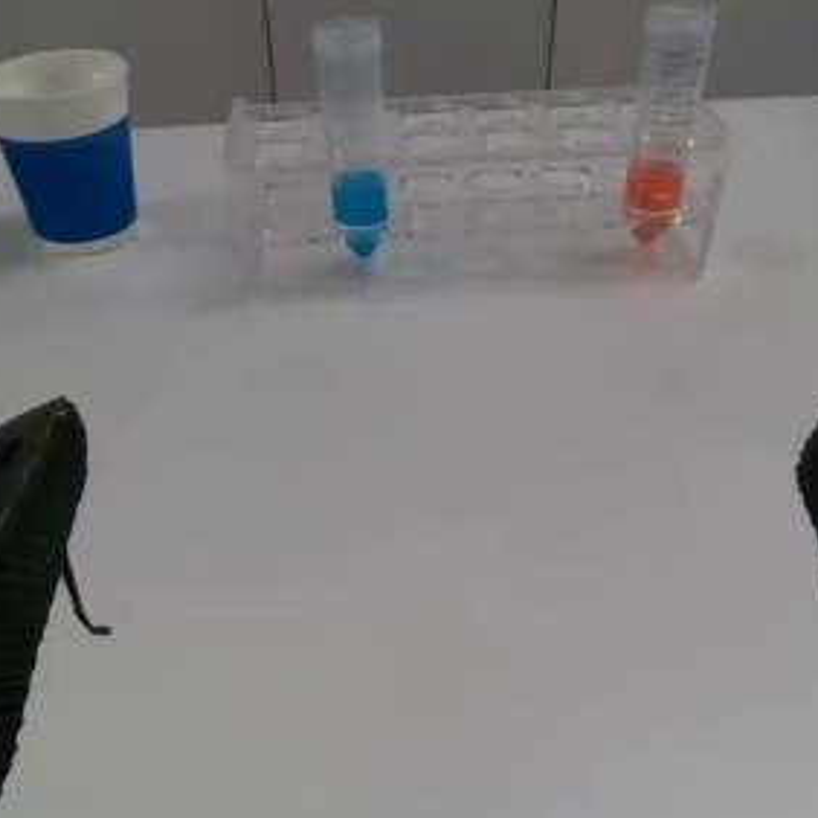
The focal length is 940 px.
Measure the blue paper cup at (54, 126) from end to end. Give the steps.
True span: about 10.6 cm
Endpoints: (49, 54), (63, 253)
Span in the image = sqrt((63 - 49)^2 + (253 - 54)^2) = 199 px
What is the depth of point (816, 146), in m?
0.592
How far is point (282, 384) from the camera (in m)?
0.419
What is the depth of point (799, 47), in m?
1.089
